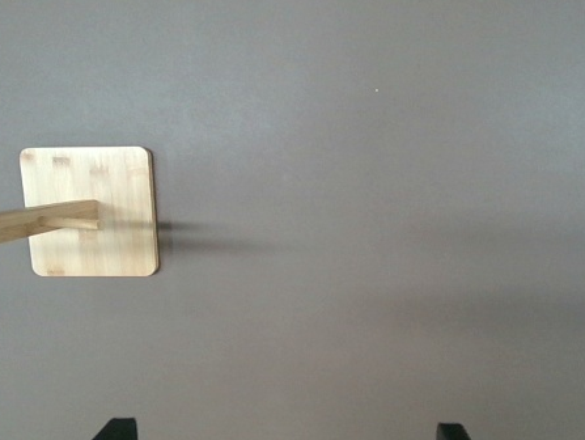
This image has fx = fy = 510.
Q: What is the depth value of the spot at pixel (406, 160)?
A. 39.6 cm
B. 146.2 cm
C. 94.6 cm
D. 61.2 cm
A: D
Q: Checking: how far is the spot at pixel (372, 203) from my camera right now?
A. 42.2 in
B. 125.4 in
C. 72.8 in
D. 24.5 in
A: D
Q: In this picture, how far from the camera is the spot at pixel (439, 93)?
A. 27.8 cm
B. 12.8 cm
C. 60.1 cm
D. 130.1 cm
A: C
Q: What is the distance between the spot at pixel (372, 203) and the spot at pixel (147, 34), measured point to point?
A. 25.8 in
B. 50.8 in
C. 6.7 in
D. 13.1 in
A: D
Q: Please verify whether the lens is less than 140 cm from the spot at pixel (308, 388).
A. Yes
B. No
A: A
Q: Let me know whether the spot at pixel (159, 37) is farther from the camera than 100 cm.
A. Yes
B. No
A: B
